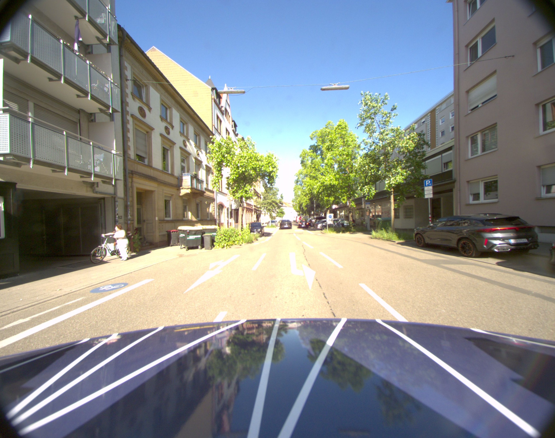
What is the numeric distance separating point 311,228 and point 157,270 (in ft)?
87.0

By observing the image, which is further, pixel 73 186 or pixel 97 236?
pixel 97 236

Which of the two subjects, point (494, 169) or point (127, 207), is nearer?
point (127, 207)

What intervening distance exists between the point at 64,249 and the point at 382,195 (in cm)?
3066

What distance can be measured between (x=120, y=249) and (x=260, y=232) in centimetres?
1146

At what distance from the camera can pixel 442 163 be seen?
16.6 meters

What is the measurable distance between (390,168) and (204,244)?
13207mm

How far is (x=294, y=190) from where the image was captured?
61.1m

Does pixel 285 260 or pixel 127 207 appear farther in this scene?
pixel 127 207

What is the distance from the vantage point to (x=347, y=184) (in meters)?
19.5

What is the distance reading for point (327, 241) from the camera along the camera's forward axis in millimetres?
14365

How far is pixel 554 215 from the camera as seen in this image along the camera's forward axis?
319 inches

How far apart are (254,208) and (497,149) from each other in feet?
131

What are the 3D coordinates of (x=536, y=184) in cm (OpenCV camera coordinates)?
(1146, -161, 866)

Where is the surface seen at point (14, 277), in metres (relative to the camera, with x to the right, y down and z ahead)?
(-7.79, 1.67, 5.76)

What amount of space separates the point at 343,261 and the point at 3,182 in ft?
35.8

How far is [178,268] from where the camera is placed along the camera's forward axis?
765cm

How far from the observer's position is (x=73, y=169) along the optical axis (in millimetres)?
6234

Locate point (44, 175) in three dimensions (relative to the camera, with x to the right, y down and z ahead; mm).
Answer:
(-7219, -1413, 6013)

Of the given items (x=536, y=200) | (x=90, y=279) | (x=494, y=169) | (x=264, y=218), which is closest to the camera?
(x=90, y=279)

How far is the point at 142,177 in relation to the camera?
10.8m

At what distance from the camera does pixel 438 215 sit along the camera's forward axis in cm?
2083

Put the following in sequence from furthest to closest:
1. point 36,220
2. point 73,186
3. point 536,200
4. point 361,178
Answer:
point 361,178 > point 36,220 > point 536,200 > point 73,186
